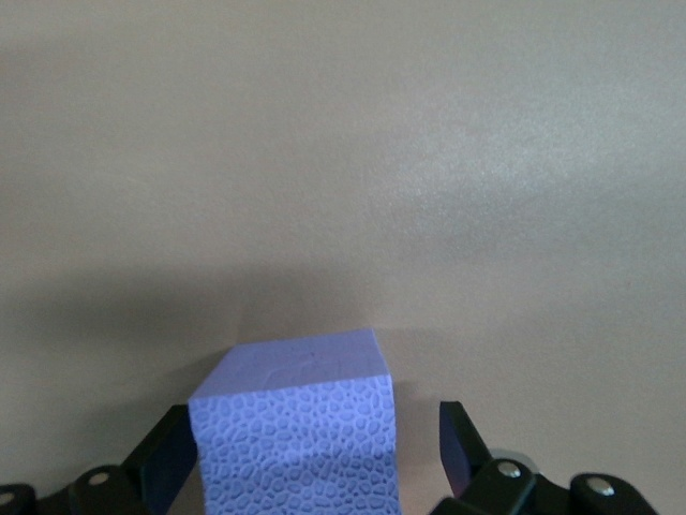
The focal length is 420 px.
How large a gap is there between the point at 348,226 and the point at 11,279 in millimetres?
145

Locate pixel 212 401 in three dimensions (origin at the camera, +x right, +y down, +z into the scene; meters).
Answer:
(-0.038, 0.041, 0.119)

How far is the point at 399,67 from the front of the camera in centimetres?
17.3

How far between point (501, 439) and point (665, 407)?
75 mm

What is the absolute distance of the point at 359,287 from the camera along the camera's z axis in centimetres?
17.7

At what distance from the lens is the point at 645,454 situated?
18.4 centimetres

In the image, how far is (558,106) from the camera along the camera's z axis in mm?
175

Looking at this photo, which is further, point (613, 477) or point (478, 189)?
point (478, 189)

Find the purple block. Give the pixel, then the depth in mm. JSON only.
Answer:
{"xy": [295, 430], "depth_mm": 120}

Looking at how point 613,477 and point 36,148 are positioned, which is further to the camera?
point 36,148

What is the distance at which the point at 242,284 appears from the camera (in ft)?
0.58

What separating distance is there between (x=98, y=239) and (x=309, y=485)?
0.431 ft

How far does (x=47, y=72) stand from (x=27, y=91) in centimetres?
1.2

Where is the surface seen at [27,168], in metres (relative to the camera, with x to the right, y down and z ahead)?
(-0.133, -0.038, 0.172)

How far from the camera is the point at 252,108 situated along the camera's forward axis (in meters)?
0.17

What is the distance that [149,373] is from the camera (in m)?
0.18

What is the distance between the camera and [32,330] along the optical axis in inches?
6.90
